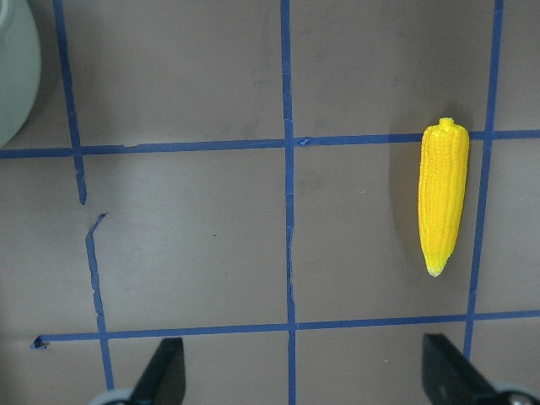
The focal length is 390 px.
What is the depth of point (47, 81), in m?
0.43
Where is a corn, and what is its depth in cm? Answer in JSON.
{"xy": [445, 141], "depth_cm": 41.8}
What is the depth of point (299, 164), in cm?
46.4
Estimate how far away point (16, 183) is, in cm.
45.7
